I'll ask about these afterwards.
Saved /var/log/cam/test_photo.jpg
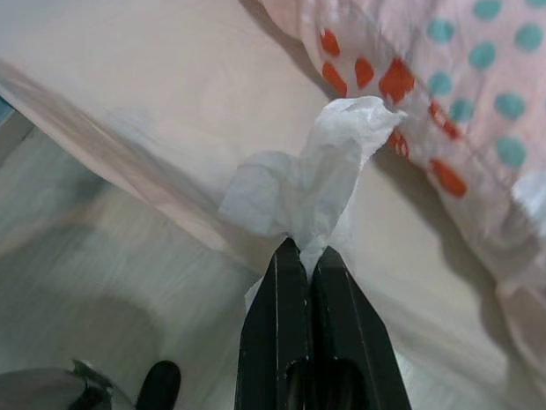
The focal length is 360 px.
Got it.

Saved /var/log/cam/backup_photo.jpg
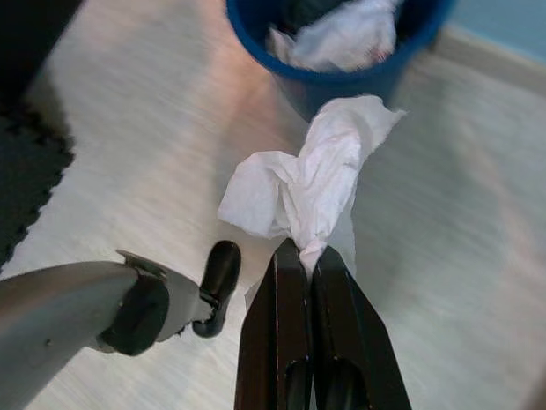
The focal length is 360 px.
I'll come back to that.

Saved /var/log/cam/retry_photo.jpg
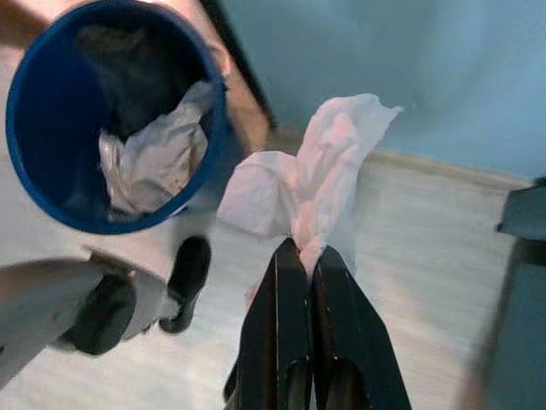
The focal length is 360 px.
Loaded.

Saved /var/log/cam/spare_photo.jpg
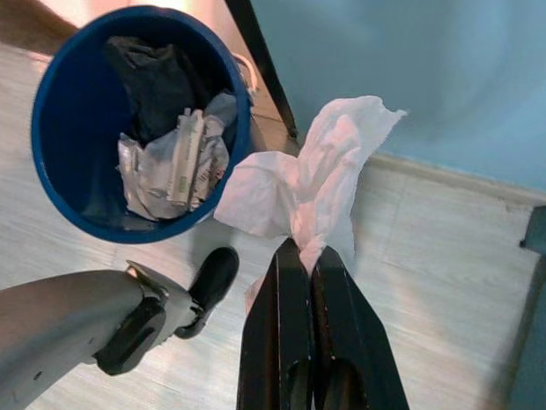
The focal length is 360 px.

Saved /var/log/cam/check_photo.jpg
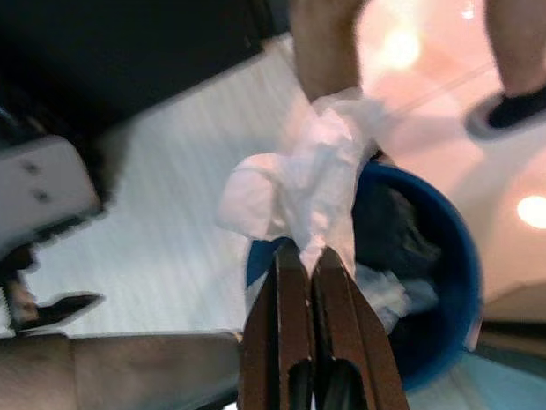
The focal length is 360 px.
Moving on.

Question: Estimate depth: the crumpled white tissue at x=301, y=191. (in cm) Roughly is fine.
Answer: 11 cm

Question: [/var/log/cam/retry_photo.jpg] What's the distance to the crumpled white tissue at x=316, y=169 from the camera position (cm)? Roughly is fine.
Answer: 10 cm

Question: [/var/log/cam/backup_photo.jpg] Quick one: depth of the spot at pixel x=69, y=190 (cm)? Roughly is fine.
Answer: 79 cm

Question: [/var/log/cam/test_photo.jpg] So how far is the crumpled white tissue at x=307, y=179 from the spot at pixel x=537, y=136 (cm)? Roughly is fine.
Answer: 12 cm

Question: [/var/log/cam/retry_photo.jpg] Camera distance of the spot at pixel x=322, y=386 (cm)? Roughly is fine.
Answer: 7 cm

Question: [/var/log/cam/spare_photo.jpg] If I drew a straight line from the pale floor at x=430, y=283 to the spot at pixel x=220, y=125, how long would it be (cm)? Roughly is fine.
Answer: 43 cm

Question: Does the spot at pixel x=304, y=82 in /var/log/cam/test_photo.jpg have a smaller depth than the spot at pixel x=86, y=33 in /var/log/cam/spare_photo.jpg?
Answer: Yes

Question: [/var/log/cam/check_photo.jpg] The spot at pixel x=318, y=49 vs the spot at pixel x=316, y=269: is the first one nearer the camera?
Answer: No

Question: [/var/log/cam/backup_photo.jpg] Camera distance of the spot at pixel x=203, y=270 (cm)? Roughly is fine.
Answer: 68 cm

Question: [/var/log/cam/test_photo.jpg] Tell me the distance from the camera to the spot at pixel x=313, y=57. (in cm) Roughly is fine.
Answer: 29 cm

